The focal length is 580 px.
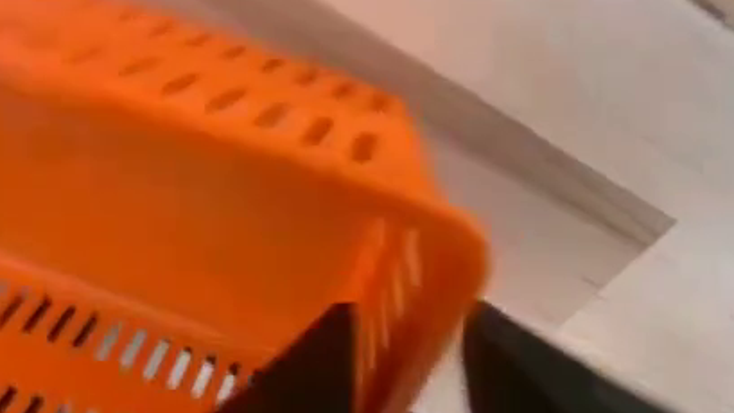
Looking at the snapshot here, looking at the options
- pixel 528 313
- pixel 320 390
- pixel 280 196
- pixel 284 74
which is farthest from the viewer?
pixel 528 313

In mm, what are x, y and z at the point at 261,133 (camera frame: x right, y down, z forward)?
(-14, -10, 79)

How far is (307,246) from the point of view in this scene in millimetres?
141

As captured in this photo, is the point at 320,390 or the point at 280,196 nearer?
the point at 320,390

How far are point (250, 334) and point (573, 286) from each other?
0.088m

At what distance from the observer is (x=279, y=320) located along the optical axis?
0.154 metres

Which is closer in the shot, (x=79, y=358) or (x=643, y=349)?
(x=79, y=358)

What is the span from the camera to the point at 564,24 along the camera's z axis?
11.9cm

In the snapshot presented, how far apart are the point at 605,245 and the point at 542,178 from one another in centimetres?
2.6

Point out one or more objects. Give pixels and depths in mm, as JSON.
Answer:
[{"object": "orange basket", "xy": [97, 243], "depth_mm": 148}]

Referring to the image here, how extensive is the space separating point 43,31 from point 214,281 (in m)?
0.077

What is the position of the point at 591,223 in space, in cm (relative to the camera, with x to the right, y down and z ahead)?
(5.5, 0.4, 14.3)

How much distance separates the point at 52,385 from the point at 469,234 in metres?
0.114

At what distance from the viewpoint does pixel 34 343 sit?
14.2 centimetres

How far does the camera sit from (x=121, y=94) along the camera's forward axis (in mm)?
75

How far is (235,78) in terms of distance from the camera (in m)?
0.100

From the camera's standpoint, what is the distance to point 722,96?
0.123 meters

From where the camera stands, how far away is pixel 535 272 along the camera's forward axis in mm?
153
